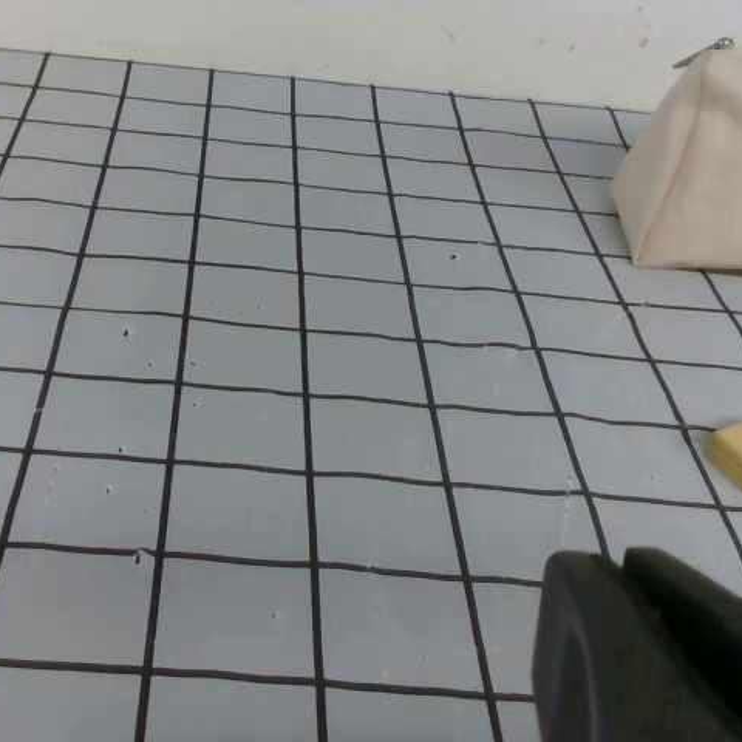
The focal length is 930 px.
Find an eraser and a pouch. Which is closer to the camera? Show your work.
Eraser: at (731, 453), depth: about 34.8 cm
Pouch: at (688, 186), depth: about 42.3 cm
Compare the depths: 34.8 < 42.3
Answer: eraser
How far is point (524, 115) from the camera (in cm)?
56.9
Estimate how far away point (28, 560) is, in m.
0.290
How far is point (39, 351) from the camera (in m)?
0.364
